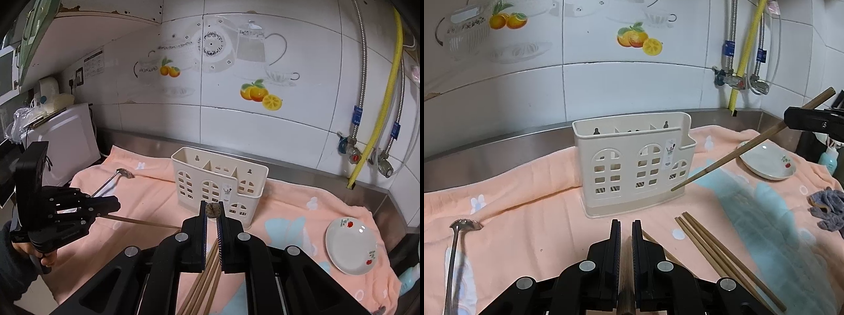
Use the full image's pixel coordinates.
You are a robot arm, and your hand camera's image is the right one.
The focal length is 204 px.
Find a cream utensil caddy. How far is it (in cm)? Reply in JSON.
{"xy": [634, 167], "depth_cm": 28.7}
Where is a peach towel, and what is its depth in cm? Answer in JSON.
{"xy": [532, 225], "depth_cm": 28.9}
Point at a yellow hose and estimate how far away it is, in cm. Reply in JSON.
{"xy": [754, 36], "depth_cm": 35.3}
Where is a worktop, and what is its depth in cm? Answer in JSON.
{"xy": [486, 156], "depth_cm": 29.3}
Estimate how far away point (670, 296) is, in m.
0.064
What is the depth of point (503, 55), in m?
0.242
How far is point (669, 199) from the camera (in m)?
0.360
